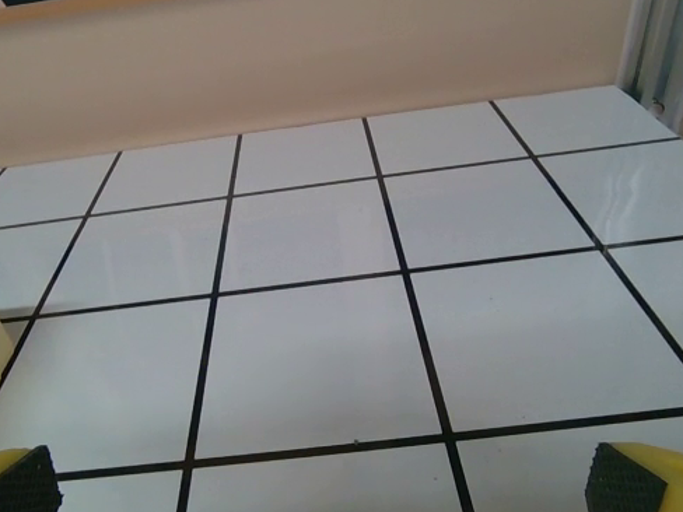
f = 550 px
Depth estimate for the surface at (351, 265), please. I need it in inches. ~12 inches
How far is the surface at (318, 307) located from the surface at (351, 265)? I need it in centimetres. ~4 centimetres
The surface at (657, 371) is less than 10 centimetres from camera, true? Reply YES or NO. NO
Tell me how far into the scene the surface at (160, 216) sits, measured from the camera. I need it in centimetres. ~36 centimetres
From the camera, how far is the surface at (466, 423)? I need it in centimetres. ~21 centimetres
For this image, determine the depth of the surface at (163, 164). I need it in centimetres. ~42 centimetres
